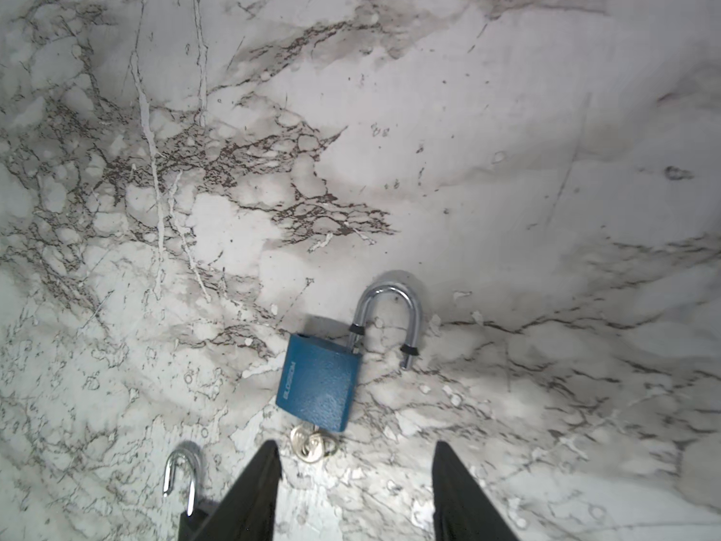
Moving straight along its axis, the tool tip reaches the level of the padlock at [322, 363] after 5.7 cm.
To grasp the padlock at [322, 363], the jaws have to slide left.
